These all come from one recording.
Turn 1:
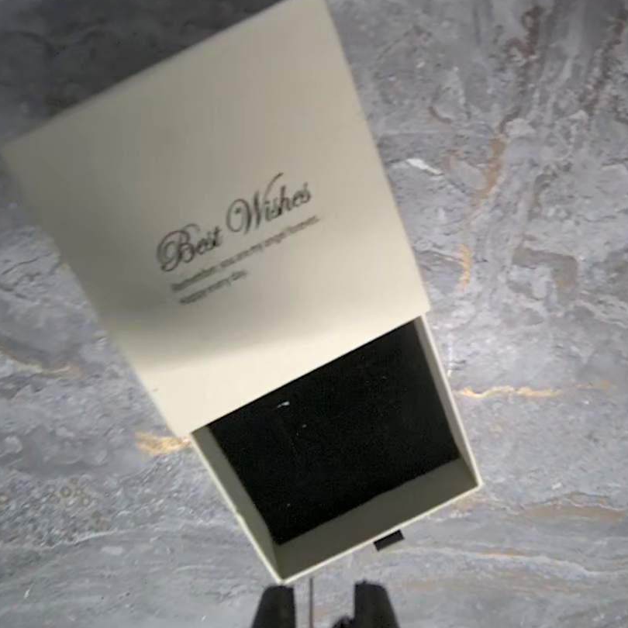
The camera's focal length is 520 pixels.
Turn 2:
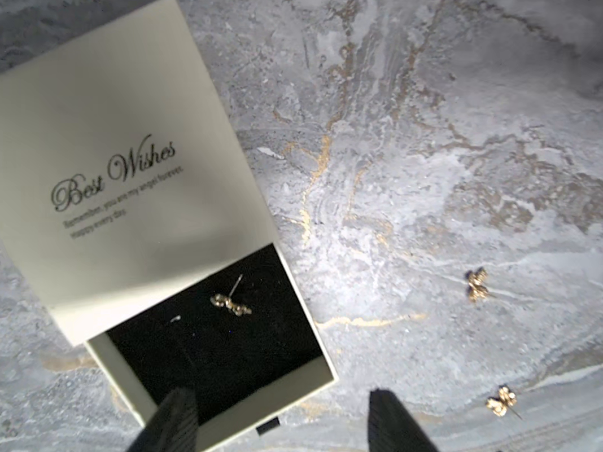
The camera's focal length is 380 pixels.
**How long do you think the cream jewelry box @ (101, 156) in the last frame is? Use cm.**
14.5 centimetres

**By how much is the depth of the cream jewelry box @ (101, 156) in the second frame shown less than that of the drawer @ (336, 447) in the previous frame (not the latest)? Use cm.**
5.5 centimetres

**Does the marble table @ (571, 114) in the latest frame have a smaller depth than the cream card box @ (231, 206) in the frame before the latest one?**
No

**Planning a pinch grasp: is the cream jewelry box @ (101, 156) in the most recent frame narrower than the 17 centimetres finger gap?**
Yes

